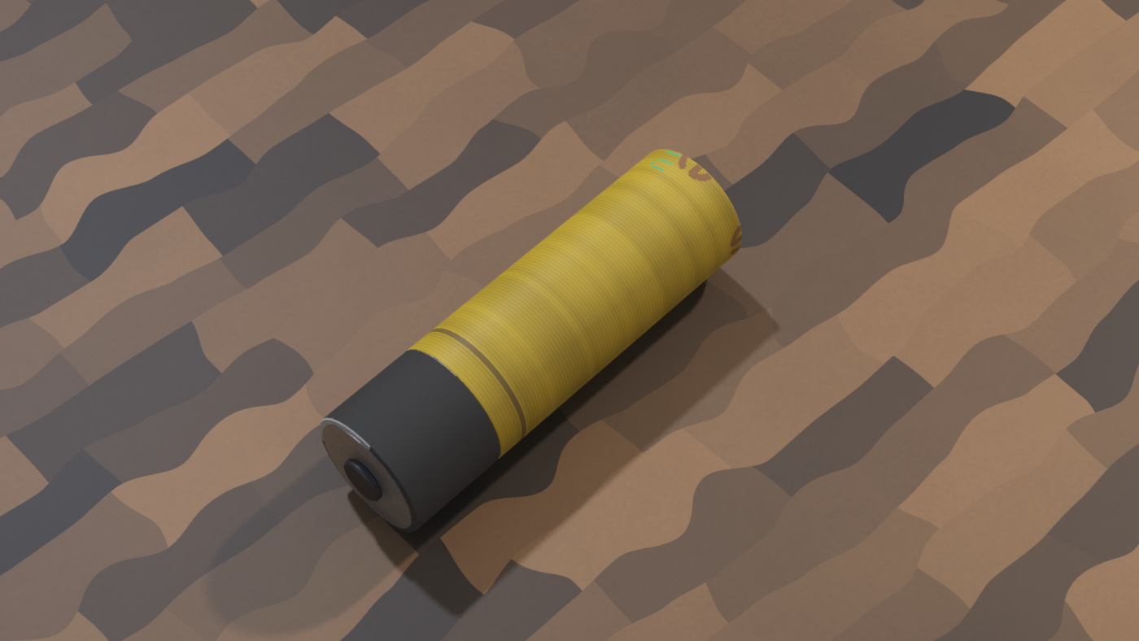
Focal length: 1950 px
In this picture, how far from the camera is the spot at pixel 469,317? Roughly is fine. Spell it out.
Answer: twenty-nine centimetres
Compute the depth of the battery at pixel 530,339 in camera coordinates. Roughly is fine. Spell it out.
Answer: twenty-eight centimetres
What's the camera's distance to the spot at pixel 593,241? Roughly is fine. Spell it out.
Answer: twenty-nine centimetres
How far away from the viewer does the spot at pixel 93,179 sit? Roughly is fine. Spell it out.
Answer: thirty-three centimetres
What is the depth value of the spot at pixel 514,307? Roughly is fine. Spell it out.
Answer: twenty-nine centimetres
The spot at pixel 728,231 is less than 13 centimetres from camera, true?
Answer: no
